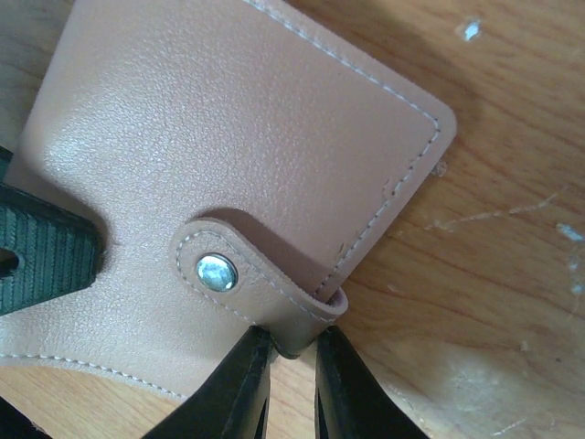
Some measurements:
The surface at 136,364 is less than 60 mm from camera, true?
No.
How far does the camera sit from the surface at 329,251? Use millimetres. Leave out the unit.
79
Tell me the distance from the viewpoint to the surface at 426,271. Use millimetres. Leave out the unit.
84
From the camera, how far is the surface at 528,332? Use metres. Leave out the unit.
0.080
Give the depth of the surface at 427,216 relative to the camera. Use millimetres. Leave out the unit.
81
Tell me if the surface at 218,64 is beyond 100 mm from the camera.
No.
